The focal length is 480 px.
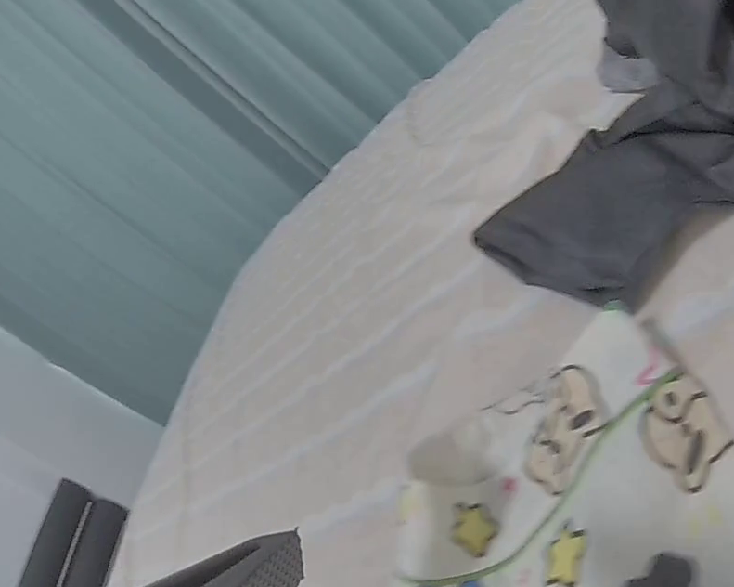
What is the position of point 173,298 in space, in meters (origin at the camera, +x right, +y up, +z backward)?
(-0.790, -0.019, -1.974)

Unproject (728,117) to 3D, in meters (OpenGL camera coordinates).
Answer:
(0.157, 0.082, -0.166)

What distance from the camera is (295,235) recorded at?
1079mm

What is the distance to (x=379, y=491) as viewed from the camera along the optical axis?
278 mm

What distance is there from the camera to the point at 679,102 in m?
0.20

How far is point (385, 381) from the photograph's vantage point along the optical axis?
35.0 cm

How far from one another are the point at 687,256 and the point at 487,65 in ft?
2.02

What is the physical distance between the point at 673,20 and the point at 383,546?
0.30 meters

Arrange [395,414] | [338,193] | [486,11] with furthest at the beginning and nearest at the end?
1. [486,11]
2. [338,193]
3. [395,414]

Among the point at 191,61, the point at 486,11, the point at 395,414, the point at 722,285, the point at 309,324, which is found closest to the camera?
the point at 722,285

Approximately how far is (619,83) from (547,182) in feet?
0.41

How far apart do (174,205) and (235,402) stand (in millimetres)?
1220

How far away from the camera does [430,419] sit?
276 mm

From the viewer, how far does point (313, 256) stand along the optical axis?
2.606 feet

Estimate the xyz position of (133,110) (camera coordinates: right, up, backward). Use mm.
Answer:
(-769, 566, -1484)

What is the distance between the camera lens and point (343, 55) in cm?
129.8

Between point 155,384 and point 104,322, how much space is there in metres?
0.41

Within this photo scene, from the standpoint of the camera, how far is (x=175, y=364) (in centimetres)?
222.7

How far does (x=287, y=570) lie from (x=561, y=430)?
4.64 inches

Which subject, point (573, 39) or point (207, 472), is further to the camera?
point (207, 472)

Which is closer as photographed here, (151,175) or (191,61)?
(191,61)

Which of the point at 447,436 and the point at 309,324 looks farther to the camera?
the point at 309,324

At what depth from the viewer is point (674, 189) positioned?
0.618 feet
